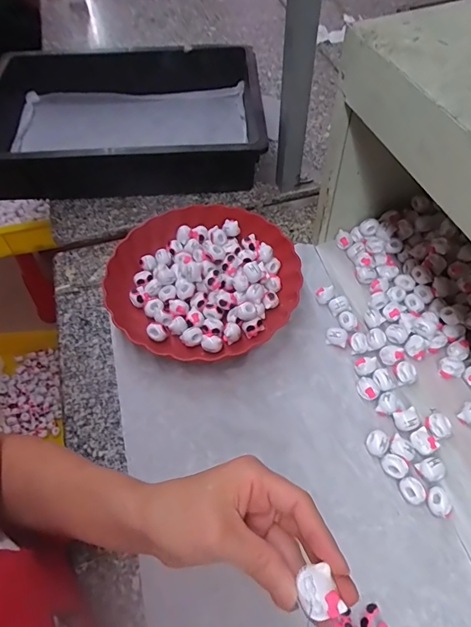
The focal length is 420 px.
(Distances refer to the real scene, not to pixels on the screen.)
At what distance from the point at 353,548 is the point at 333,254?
14.16 inches

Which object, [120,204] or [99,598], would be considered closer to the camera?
[99,598]

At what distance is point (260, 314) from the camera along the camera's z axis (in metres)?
0.53

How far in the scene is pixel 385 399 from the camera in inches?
18.13

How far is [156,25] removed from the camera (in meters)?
1.05

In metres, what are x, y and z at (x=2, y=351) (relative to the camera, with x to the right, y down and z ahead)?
(-0.681, 0.110, 1.219)

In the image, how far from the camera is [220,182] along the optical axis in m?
0.66

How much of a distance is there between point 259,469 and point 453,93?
295 mm

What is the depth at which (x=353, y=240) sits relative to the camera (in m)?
0.57

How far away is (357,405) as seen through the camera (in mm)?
471

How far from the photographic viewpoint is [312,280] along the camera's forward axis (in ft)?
1.87

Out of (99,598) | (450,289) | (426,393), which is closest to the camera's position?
(99,598)

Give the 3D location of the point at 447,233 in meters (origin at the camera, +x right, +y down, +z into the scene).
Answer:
(0.266, -0.100, 0.523)

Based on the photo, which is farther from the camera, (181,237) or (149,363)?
(181,237)

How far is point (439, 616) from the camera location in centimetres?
36.5

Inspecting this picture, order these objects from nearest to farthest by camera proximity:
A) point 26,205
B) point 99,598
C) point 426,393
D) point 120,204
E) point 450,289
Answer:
point 99,598
point 426,393
point 450,289
point 120,204
point 26,205

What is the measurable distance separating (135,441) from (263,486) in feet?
0.78

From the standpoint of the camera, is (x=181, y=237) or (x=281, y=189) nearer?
(x=181, y=237)

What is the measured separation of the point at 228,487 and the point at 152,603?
0.684ft

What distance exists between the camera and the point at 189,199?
66.3 cm

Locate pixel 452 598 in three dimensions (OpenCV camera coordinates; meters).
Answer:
(0.193, 0.254, 0.371)

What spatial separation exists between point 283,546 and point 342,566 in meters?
0.04

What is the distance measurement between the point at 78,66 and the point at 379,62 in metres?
0.64
